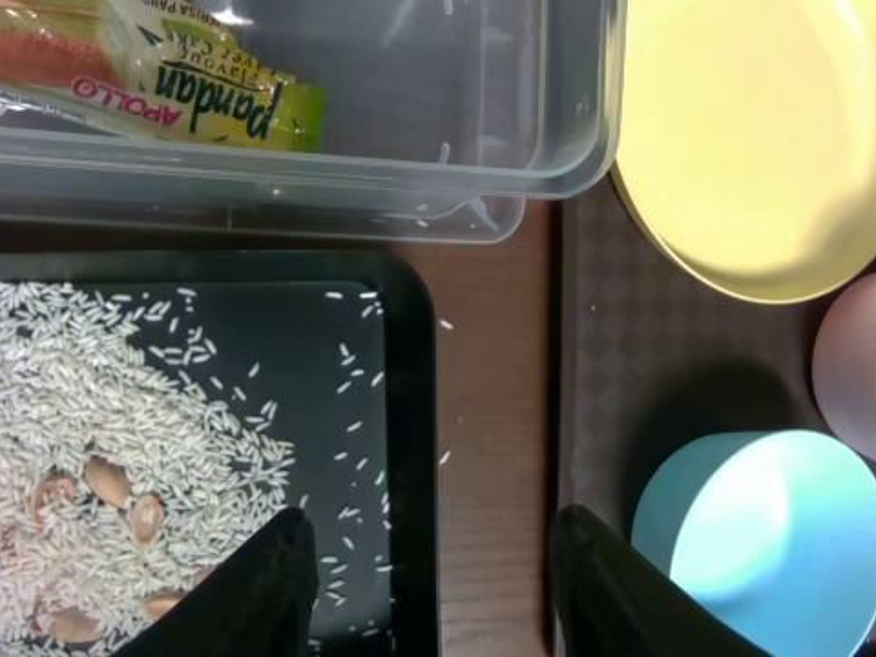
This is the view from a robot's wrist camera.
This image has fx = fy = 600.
[request] For a student exercise: find the displacement, in the gripper frame, from the fingertips to the yellow plate located at (772, 146).
[1] right: 176 millimetres, up: 24 millimetres and forward: 238 millimetres [2] left: 176 millimetres, up: 24 millimetres and forward: 238 millimetres [3] right: 176 millimetres, down: 24 millimetres and forward: 238 millimetres [4] left: 176 millimetres, down: 24 millimetres and forward: 238 millimetres
[reply] [1] right: 176 millimetres, up: 24 millimetres and forward: 238 millimetres
[request] What side-to-side motion aligns the claw with the light blue bowl located at (760, 522)?
[1] left: 171 millimetres [2] right: 171 millimetres
[reply] [2] right: 171 millimetres
[request] How far past the fingertips, in the pointing direction, is the light blue bowl located at (760, 522)?
[1] 93 millimetres [2] 156 millimetres
[reply] [2] 156 millimetres
